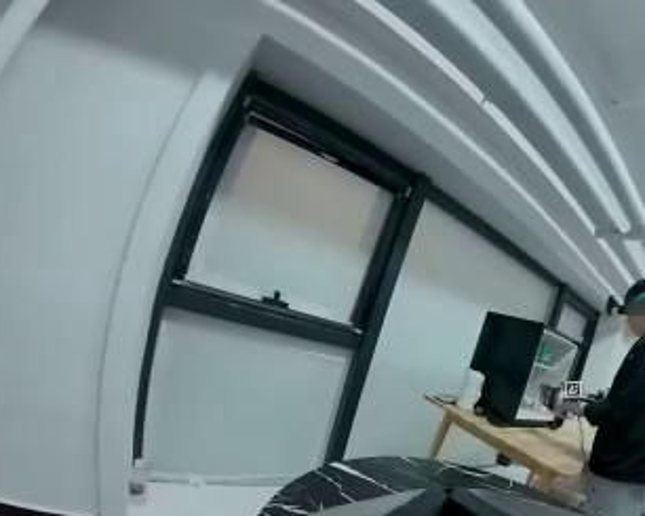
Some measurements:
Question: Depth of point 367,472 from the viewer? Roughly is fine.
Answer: 58 cm.

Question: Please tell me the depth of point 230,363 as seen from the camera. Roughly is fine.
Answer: 135 cm.

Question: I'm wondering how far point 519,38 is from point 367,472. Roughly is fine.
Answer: 129 cm.

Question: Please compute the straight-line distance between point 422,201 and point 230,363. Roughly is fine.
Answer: 118 cm.

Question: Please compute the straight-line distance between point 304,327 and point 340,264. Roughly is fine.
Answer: 34 cm.

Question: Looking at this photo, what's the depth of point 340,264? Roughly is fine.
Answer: 156 cm.

